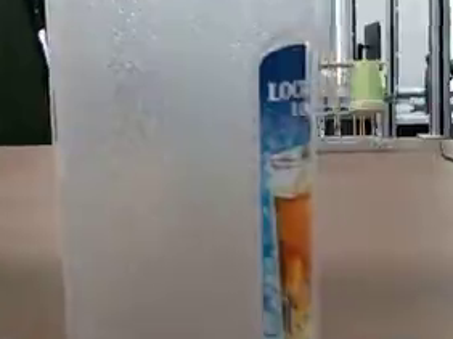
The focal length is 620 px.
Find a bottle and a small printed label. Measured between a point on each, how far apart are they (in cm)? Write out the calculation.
Bottle: pixel (185, 8), depth ~ 17.1 cm
Small printed label: pixel (286, 159), depth ~ 18.4 cm
Gap across the image ~ 5.1 cm
Depth gap = 18.4 - 17.1 = 1.3 cm
Distance = sqrt(gap across the image**2 + depth gap**2) = sqrt(5.1**2 + 1.3**2) = 5.3 cm
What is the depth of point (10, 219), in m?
0.73
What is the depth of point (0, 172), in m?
1.08
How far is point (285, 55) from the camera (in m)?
0.18
